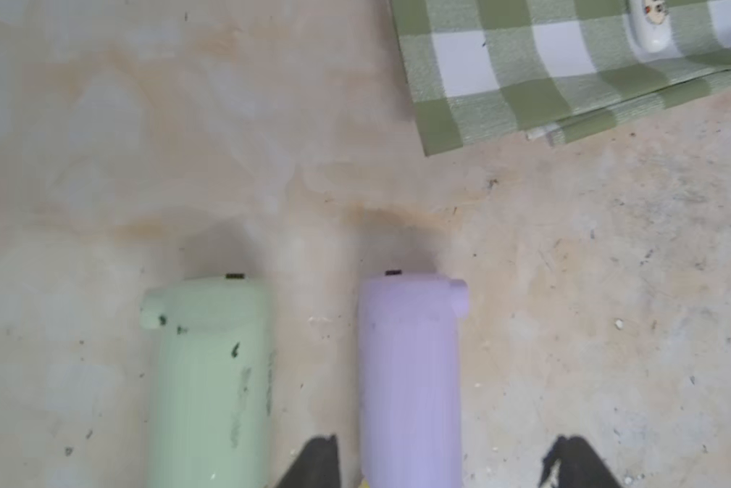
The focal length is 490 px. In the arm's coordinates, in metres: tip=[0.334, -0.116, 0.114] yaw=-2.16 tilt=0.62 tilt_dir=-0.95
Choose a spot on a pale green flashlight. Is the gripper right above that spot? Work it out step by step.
Pale green flashlight: at (206, 407)
Going straight down, the gripper lands at: (382, 360)
Gap right in the image ≈ -0.054 m
Gap up in the image ≈ -0.009 m
Image right, in the arm's axes = (cos(yaw), sin(yaw)) = (cos(-2.16), sin(-2.16)) = (-0.556, -0.831)
Image up, in the arm's axes = (-sin(yaw), cos(yaw)) = (0.831, -0.556)
Move = gap right · image right + gap up · image up = -0.054 · (-0.556, -0.831) + (-0.009) · (0.831, -0.556) = (0.023, 0.050) m
Target = tip + move = (0.334, -0.116) + (0.023, 0.050) = (0.357, -0.066) m
Distance to move = √(0.023² + 0.050²) = 0.055 m
Lined up (within 0.02 m)? 0.055 ≥ 0.02, so no
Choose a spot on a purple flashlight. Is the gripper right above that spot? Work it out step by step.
Purple flashlight: at (408, 393)
Going straight down, the gripper lands at: (382, 360)
Gap right in the image ≈ 0.009 m
Gap up in the image ≈ -0.010 m
Image right, in the arm's axes = (cos(yaw), sin(yaw)) = (cos(-2.16), sin(-2.16)) = (-0.556, -0.831)
Image up, in the arm's axes = (-sin(yaw), cos(yaw)) = (0.831, -0.556)
Move = gap right · image right + gap up · image up = 0.009 · (-0.556, -0.831) + (-0.010) · (0.831, -0.556) = (-0.013, -0.002) m
Target = tip + move = (0.334, -0.116) + (-0.013, -0.002) = (0.321, -0.118) m
Distance to move = √((-0.013)² + (-0.002)²) = 0.013 m
Lined up (within 0.02 m)? 0.013 < 0.02, so yes
